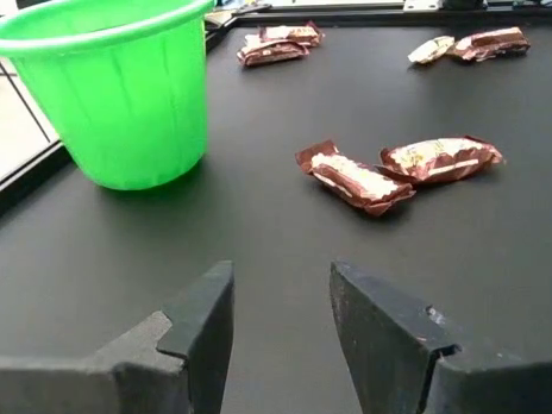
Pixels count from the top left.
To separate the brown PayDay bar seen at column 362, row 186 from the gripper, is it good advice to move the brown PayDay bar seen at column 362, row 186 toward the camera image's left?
no
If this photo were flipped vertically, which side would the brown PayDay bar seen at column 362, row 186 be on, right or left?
right
